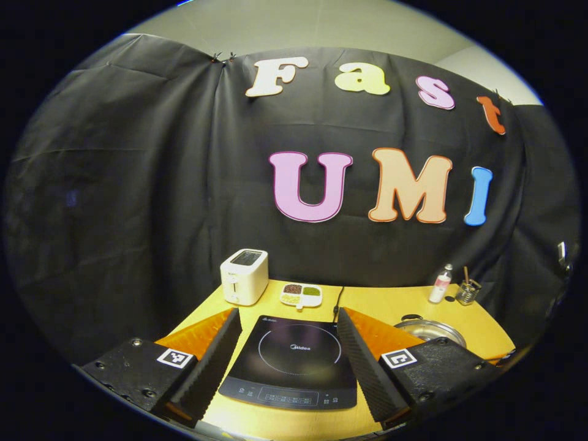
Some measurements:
Query: I need to know if the point at (424, 223) is closer than 100 centimeters to the camera.
Result: yep
Query: Determine the distance from the point at (162, 139) to the point at (157, 160). Use cm. Use a full sentence.
Result: The distance separating the point at (162, 139) and the point at (157, 160) is roughly 9.3 centimeters.
Query: i need the depth for the point at (266, 168)
Use cm. Use a full sentence.
Result: In camera coordinates, the point at (266, 168) has a depth of 71.2 centimeters.
Query: Say which is nearer to the lens: the point at (157, 160) or the point at (215, 267). Use a full sentence.
Result: In the depth comparison of the point at (157, 160) and the point at (215, 267), the closer one is the point at (157, 160).
Query: the depth at the point at (162, 139) (cm)? Use a full sentence.
Result: The point at (162, 139) is at a depth of 52.4 centimeters.
Query: What's the z-distance of the point at (241, 134) from the camera (cm)? Use a full sentence.
Result: The camera is separated from the point at (241, 134) by 69.9 centimeters.
Query: How far away from the viewer does the point at (342, 265) sit (cm)? Use a full sentence.
Result: The camera sees the point at (342, 265) at a depth of 73.1 centimeters.
Query: Give me the direct distance from the point at (266, 168) to the point at (215, 267). Use cm. Use a full sentence.
Result: The point at (266, 168) and the point at (215, 267) are 51.2 centimeters apart.
